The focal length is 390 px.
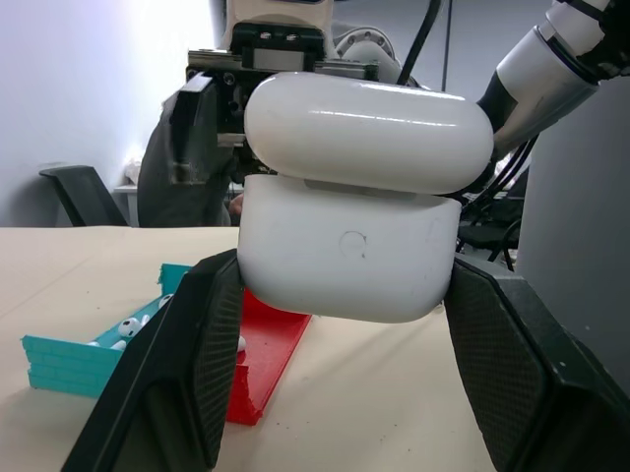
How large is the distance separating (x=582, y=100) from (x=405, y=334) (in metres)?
0.234

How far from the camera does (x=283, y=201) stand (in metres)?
0.084

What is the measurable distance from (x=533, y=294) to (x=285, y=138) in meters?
0.055

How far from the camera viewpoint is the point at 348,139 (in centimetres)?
7.4

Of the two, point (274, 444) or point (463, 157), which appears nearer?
point (463, 157)

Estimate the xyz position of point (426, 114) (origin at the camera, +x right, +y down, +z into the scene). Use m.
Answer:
(0.022, -0.024, 0.075)

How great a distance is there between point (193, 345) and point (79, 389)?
239mm

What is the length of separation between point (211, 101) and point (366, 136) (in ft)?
0.335

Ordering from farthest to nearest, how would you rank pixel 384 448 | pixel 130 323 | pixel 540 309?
pixel 130 323 → pixel 384 448 → pixel 540 309

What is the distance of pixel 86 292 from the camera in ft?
1.391

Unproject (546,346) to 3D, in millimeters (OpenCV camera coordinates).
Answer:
(37, 17, 60)

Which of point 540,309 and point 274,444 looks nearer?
point 540,309

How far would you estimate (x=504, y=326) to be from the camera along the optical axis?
67 millimetres

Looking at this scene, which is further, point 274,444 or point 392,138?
point 274,444

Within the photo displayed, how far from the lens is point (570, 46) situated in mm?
270

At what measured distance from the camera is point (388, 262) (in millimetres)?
83

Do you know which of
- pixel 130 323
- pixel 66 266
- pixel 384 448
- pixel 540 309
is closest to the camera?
pixel 540 309

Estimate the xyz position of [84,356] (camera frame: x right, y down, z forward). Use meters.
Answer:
(-0.142, 0.074, 0.237)

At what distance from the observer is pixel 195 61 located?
0.551 feet

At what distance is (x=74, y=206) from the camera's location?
3.254 feet

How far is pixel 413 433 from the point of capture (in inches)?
8.92

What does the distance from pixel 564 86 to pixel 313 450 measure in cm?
30.4

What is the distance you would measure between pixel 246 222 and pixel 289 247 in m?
0.013
